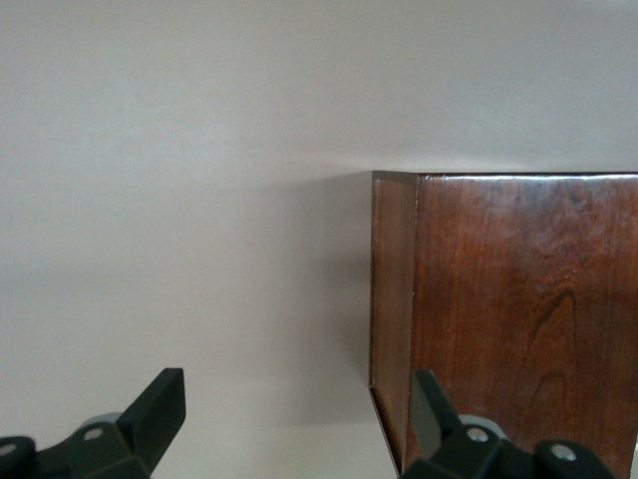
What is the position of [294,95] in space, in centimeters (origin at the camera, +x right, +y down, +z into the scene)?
(-3.8, -20.6, 53.6)

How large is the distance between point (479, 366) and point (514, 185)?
0.607ft

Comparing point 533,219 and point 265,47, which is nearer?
point 533,219

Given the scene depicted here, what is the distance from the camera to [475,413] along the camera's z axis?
405 mm

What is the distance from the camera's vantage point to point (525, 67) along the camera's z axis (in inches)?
21.65

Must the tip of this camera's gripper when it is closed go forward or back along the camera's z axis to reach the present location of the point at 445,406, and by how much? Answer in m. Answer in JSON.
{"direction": "back", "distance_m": 0.044}

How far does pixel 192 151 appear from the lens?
540 mm

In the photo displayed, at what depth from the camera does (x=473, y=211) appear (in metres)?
0.362

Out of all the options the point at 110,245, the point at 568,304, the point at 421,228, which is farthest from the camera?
the point at 110,245

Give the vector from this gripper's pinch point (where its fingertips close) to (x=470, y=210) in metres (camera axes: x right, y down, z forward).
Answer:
(0.149, -0.094, 0.197)

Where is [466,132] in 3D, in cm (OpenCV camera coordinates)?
(21.0, -16.2, 56.1)

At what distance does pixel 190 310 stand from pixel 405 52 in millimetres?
485

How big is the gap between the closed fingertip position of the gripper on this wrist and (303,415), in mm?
508

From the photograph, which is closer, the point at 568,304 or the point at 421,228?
the point at 421,228

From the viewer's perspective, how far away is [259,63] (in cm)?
52.5

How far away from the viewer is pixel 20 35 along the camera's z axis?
501mm

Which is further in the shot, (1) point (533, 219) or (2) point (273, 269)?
(2) point (273, 269)

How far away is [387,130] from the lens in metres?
0.553

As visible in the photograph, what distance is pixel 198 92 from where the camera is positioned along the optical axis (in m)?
0.527

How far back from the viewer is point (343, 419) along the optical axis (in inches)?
24.81

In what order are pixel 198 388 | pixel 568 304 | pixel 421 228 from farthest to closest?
pixel 198 388
pixel 568 304
pixel 421 228

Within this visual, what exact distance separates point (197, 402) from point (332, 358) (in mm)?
224

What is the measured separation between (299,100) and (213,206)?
0.631 feet

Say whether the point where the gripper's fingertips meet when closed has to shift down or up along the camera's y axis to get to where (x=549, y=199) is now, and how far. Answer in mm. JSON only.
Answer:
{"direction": "up", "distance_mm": 105}

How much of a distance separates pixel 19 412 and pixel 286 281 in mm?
460

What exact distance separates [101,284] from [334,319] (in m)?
0.351

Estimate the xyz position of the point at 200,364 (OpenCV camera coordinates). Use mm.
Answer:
(-188, 187, 597)
